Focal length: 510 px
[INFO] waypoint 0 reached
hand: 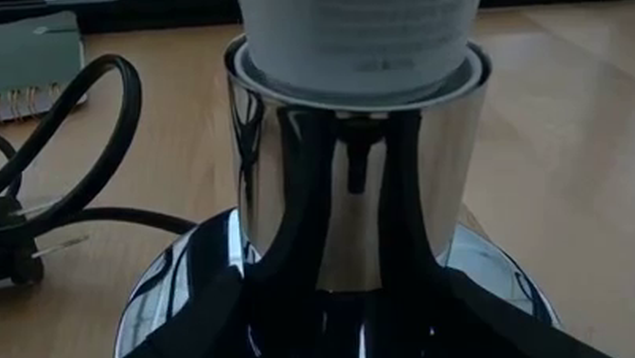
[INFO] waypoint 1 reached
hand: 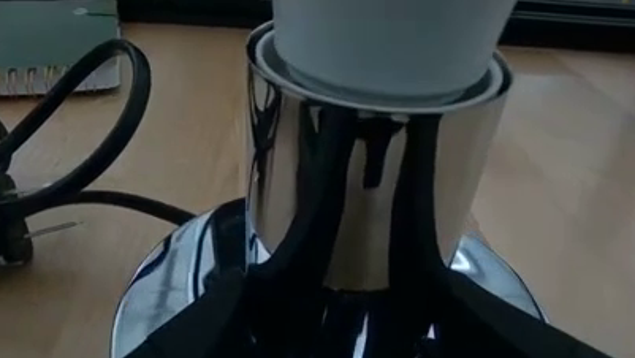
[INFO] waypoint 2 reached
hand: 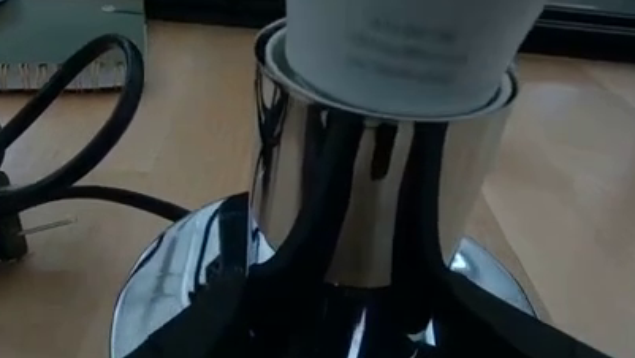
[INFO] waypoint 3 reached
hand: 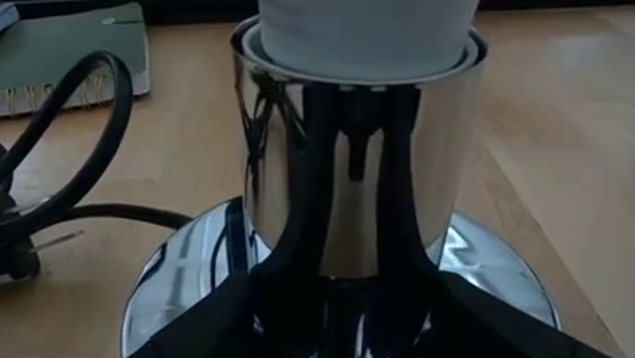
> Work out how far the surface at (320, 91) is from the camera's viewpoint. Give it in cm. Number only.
7.4
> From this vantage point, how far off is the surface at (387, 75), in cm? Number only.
7.7
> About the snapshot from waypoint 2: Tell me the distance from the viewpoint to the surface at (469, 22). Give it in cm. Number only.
7.5
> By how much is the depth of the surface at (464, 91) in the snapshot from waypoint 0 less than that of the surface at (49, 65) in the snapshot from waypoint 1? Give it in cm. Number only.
22.5
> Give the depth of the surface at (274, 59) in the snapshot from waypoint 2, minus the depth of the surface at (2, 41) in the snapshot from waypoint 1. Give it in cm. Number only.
-23.2
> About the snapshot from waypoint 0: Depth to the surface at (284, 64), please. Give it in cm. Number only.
7.2
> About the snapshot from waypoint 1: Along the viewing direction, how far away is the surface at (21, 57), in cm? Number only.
30.6
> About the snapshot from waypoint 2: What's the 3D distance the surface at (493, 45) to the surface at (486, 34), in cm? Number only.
0.3
